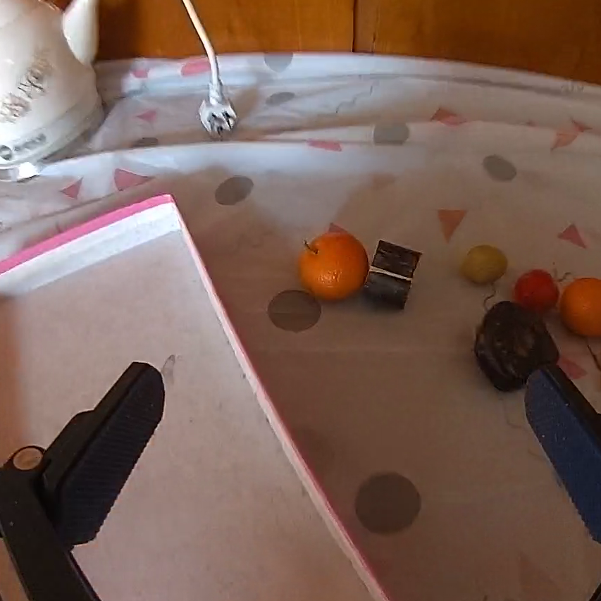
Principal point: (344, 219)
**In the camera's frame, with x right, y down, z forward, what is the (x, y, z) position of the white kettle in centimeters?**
(-28.6, -12.7, 30.2)

